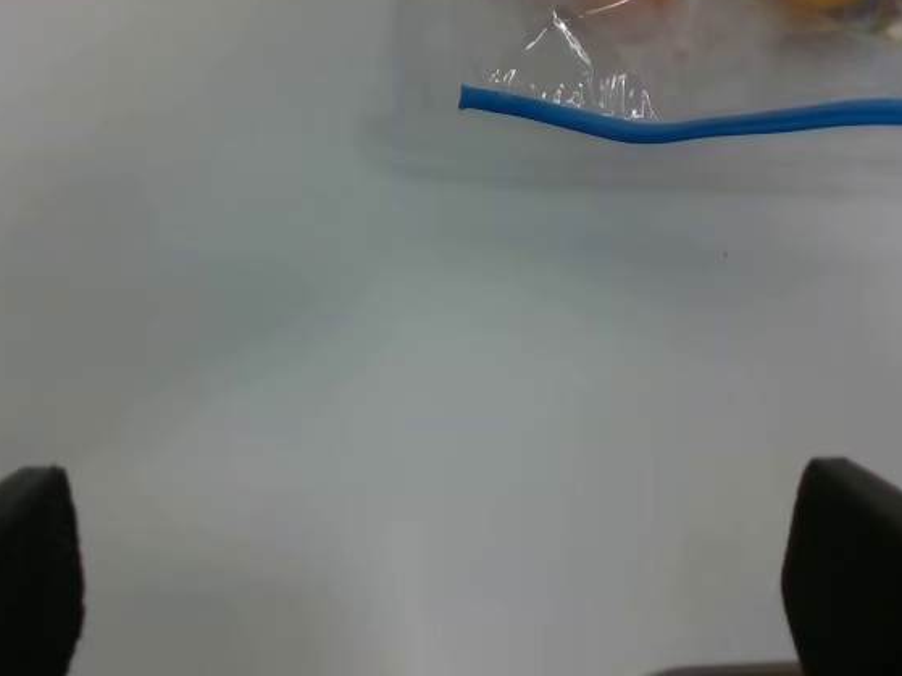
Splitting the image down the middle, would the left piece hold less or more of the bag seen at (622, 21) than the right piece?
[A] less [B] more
[A]
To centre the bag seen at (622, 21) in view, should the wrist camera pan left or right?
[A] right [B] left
[A]
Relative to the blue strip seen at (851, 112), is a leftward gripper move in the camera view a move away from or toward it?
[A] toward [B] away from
[B]
